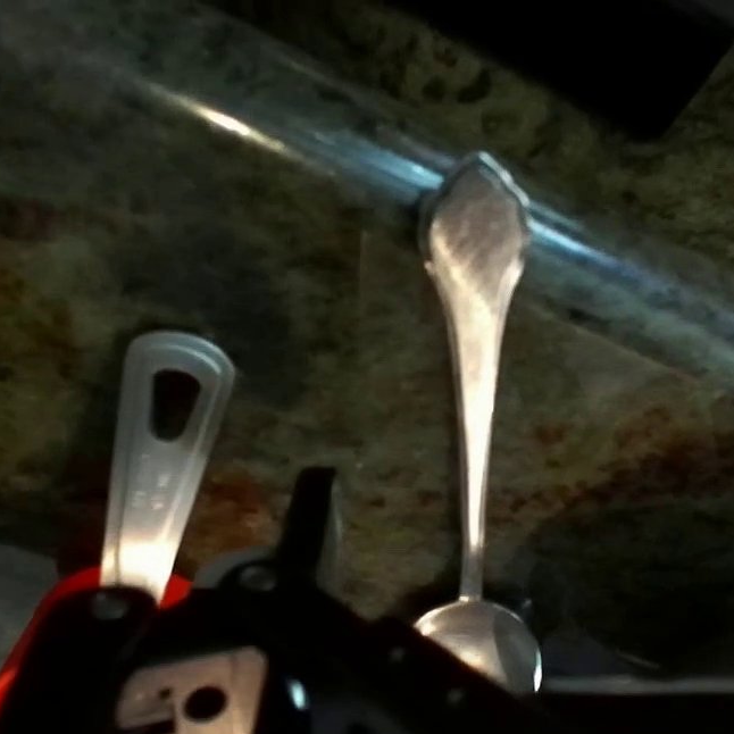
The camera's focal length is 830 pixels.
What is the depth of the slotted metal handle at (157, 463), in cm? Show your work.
True size ≈ 1.8 cm
Opposite edges: (113, 450), (202, 477)
Size in the image = √((202 − 113)² + (477 − 450)²) = 93 px
Distance from the camera = focal length × true size / size in the image = 830 × 1.8 / 93 = 16.1 cm
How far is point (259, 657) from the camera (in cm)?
10.5
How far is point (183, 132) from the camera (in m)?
0.133
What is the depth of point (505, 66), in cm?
29.0
